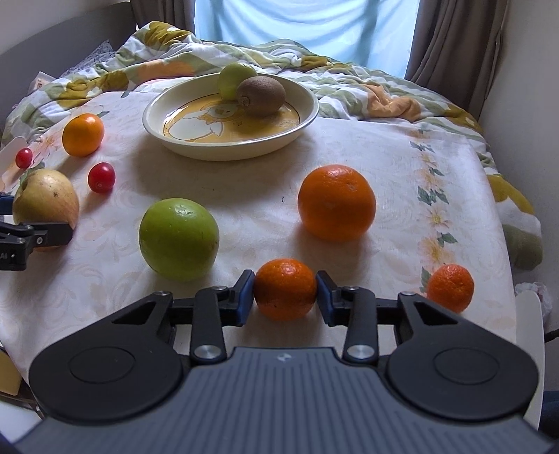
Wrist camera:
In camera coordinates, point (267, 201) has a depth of 21.4 centimetres.
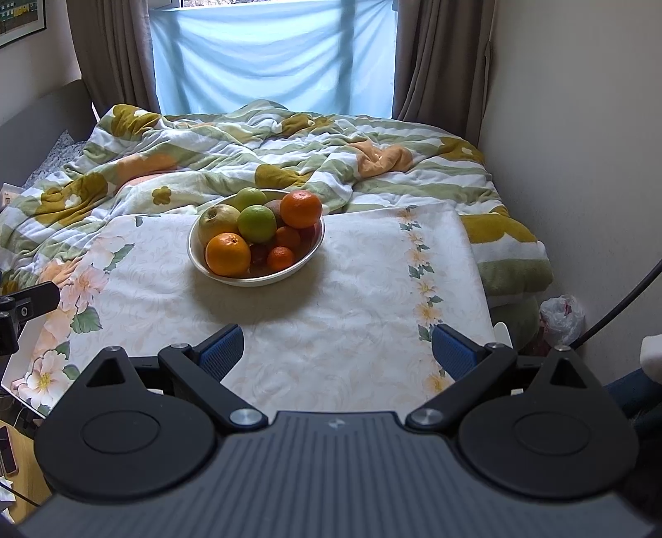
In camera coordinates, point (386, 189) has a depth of 91.2 centimetres.
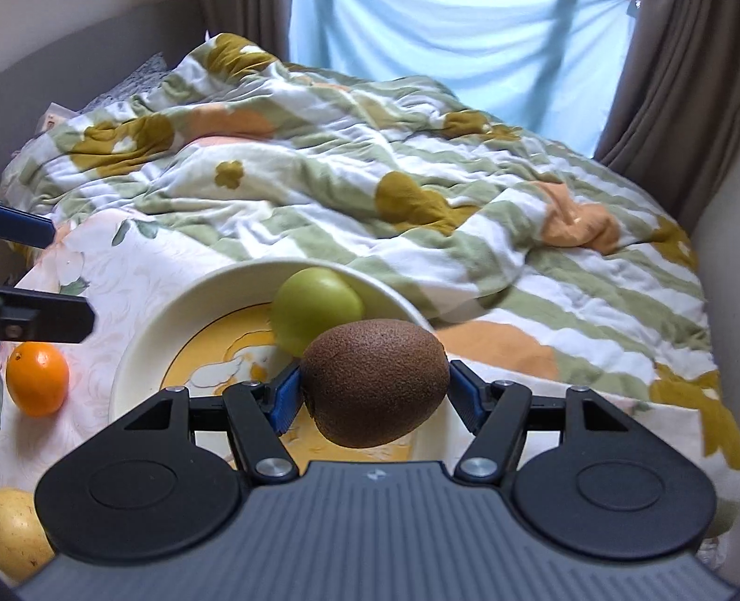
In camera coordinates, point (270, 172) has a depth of 61.1 centimetres.
